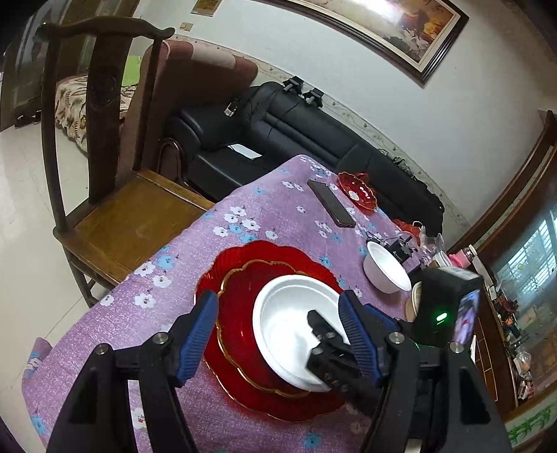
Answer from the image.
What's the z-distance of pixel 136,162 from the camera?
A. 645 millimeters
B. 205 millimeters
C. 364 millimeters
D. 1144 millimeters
A.
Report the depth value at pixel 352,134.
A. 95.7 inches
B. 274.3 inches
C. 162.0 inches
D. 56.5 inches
D.
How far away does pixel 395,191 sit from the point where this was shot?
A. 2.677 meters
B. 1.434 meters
B.
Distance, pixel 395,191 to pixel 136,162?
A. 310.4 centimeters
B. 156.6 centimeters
B.
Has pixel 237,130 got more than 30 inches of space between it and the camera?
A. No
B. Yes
B.
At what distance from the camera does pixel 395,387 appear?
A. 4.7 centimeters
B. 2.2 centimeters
A.
